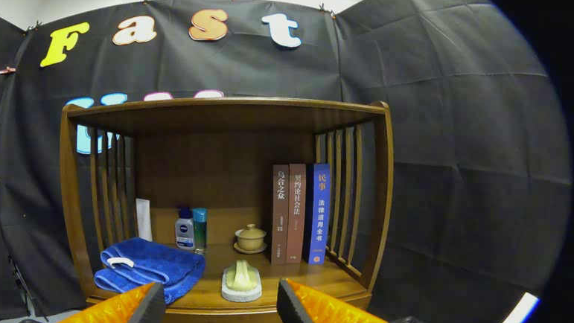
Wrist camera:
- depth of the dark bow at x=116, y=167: No dark bow in view
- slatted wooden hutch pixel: x=224, y=114
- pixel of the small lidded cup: x=250, y=238
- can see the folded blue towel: Yes
